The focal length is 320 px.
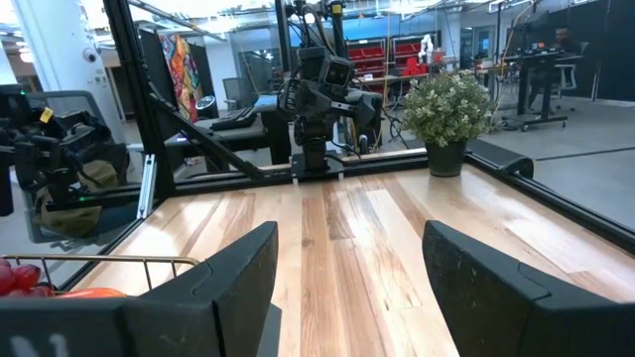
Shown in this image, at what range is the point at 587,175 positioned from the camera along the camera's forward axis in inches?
105.01

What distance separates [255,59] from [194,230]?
289.4cm

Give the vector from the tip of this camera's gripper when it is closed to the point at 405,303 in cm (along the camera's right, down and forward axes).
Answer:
(7.8, 11.1, 22.8)

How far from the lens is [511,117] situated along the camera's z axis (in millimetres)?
3968

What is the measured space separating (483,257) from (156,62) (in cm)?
115.8

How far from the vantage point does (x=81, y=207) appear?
662 millimetres

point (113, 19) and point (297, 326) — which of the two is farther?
point (113, 19)

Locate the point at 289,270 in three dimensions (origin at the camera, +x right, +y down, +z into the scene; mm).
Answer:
(-41, 114, 411)

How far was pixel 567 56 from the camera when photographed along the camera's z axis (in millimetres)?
3746

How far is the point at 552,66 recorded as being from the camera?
12.297 feet

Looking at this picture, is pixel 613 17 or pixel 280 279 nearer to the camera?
pixel 280 279

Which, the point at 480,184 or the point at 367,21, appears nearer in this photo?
the point at 480,184

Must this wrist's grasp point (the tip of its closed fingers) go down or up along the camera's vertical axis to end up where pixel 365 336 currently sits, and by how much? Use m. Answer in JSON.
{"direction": "down", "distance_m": 0.128}

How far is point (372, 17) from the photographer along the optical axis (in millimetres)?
3671

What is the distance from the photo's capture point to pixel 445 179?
0.643m

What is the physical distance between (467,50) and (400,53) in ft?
2.971

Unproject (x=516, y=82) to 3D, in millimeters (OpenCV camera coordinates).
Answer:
(2377, -1195, 3880)

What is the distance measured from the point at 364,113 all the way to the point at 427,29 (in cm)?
385.1

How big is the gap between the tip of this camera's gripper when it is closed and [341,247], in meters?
0.348

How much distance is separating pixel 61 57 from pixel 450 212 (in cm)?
238.6

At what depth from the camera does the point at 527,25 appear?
3.718m

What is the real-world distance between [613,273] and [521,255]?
86 mm

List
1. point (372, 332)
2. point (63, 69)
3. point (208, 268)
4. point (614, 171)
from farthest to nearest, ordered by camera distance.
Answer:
point (614, 171), point (63, 69), point (372, 332), point (208, 268)

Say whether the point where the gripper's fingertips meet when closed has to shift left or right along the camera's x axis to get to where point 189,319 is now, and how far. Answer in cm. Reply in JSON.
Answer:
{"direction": "left", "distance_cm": 3.1}

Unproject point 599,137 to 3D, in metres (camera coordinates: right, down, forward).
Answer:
(2.997, -0.469, 3.420)

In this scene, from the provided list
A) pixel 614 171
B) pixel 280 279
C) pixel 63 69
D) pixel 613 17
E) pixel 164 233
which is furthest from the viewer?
pixel 613 17

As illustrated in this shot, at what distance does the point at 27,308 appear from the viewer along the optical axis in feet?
0.113
